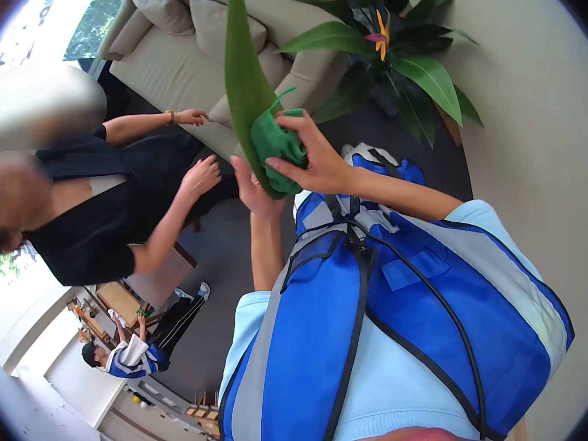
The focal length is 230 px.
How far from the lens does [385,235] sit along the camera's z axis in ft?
1.090

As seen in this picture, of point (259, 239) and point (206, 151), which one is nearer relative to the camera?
point (259, 239)

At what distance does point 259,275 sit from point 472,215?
15.49 inches

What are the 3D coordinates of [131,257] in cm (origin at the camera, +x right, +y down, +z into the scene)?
(-43.6, 9.6, 48.4)

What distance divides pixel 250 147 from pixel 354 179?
15.9 cm

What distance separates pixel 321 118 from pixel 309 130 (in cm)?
31.7

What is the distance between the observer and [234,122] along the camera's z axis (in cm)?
26.4

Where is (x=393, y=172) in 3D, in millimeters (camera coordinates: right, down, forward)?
(215, -105, 449)

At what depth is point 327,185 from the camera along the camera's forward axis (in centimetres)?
31.9

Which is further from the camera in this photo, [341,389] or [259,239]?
[259,239]

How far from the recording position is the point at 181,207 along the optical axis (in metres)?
0.558

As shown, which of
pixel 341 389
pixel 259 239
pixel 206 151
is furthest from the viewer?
pixel 206 151

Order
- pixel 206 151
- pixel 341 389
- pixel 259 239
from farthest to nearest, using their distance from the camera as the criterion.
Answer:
pixel 206 151 > pixel 259 239 > pixel 341 389

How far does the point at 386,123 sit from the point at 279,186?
3.981ft

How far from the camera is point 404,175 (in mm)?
421

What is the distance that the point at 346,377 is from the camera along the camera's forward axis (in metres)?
0.151

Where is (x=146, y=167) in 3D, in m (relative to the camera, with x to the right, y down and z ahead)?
(-0.438, -0.161, 0.555)

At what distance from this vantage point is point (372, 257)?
0.254 m

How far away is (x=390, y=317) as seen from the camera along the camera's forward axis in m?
0.200

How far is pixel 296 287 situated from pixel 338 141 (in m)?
1.474

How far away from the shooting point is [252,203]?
0.339m

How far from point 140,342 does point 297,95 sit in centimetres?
201.5
